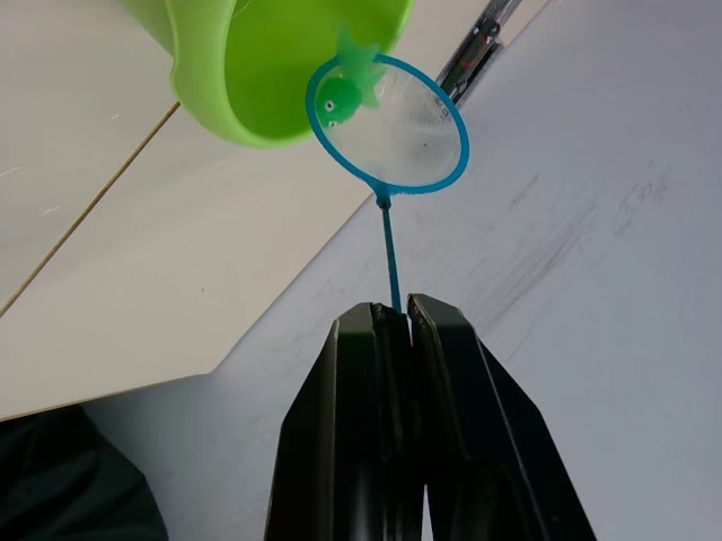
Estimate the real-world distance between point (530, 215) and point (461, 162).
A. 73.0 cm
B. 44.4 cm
B

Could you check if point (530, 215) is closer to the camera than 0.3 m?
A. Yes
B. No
B

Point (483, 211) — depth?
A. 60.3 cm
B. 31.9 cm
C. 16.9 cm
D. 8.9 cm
A

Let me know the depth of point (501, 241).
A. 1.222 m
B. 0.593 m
B

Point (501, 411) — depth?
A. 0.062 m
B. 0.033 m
A

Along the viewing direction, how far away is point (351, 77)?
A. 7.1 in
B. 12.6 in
A

